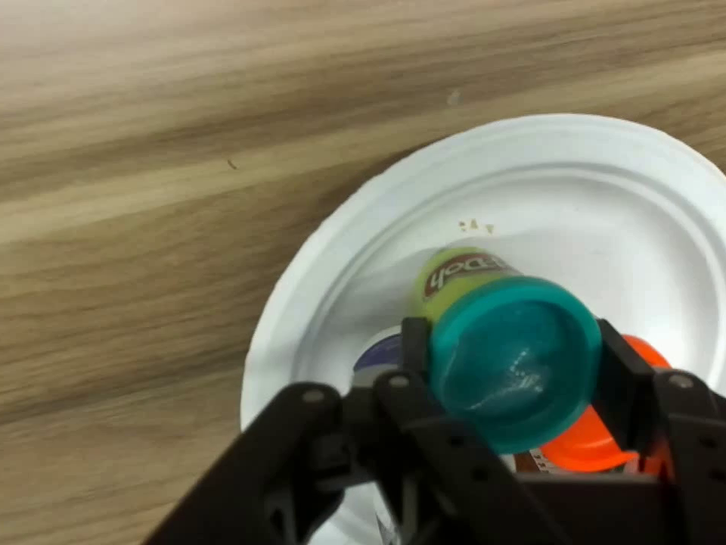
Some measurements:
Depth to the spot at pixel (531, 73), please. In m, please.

0.183m

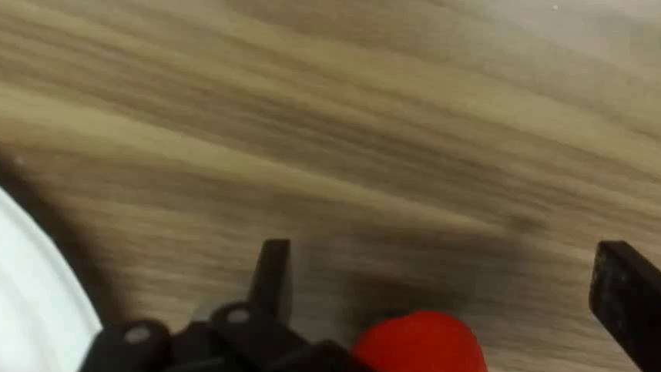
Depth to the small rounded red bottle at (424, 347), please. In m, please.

0.162m

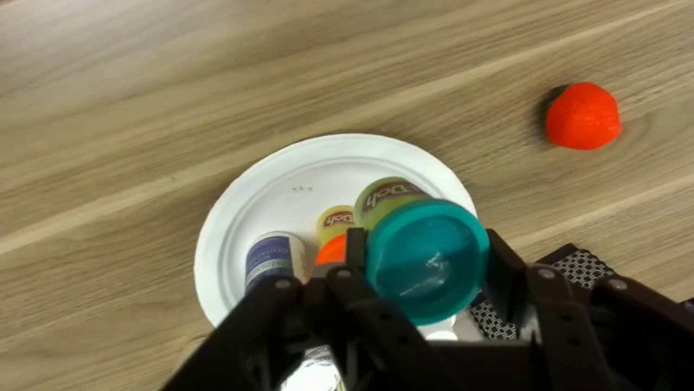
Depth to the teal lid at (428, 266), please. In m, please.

0.159m

